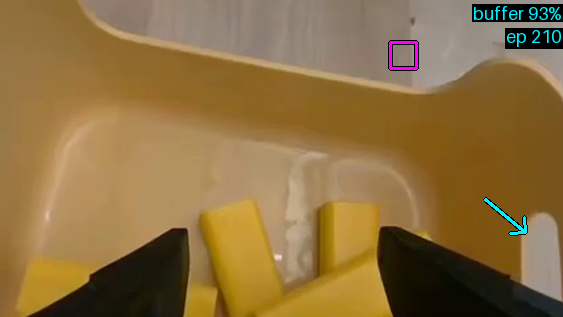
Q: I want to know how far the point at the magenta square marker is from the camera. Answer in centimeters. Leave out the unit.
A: 23.1
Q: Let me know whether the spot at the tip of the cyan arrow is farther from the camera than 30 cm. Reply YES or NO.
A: NO
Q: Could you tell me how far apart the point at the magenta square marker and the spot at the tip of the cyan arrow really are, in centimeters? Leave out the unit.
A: 11.1
